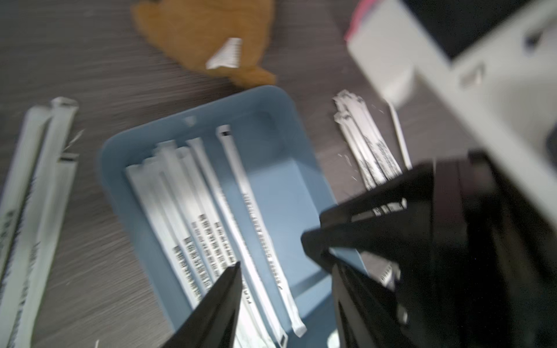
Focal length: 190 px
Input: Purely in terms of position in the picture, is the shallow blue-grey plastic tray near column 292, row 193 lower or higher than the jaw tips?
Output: higher
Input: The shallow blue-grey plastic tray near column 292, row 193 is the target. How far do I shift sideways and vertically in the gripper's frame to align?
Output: right by 1.3 cm, down by 5.0 cm
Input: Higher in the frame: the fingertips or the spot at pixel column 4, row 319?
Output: the fingertips
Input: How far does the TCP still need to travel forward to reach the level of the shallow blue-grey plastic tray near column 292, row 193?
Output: 14.4 cm
